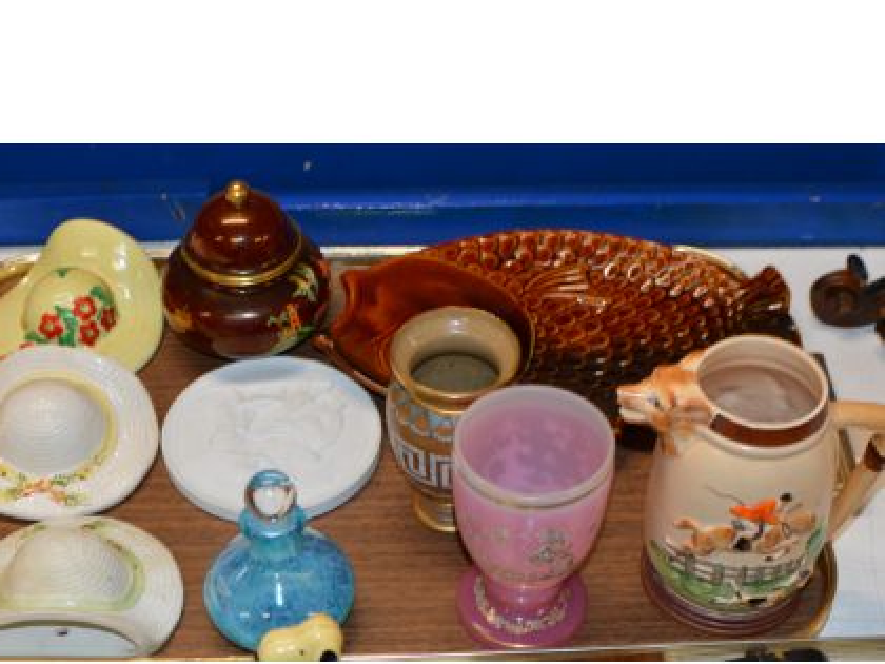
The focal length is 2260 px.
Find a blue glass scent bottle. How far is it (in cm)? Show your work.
Location: (274, 568)
Endpoints: (253, 650), (291, 481)
Apparent size = sqrt((291 - 253)^2 + (650 - 481)^2) = 173 px
Physical size ≈ 10.4 cm
Distance from the camera = focal length * physical size / apparent size = 2260 * 10.4 / 173 = 135.9 cm
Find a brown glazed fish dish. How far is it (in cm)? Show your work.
Location: (569, 302)
Endpoints: (346, 306), (789, 306)
Apparent size = 789 - 346 = 443 px
Physical size ≈ 29.8 cm
Distance from the camera = focal length * physical size / apparent size = 2260 * 29.8 / 443 = 152.0 cm
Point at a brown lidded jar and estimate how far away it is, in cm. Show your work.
Location: (245, 279)
Endpoints: (241, 182), (247, 357)
Apparent size = sqrt((247 - 241)^2 + (357 - 182)^2) = 175 px
Physical size ≈ 11.5 cm
Distance from the camera = focal length * physical size / apparent size = 2260 * 11.5 / 175 = 148.5 cm
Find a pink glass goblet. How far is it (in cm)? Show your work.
Location: (529, 511)
Endpoints: (517, 646), (540, 386)
Apparent size = sqrt((540 - 517)^2 + (646 - 386)^2) = 261 px
Physical size ≈ 15.4 cm
Distance from the camera = focal length * physical size / apparent size = 2260 * 15.4 / 261 = 133.3 cm
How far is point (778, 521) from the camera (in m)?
1.299
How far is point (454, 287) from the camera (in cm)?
149.0
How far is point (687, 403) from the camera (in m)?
1.277
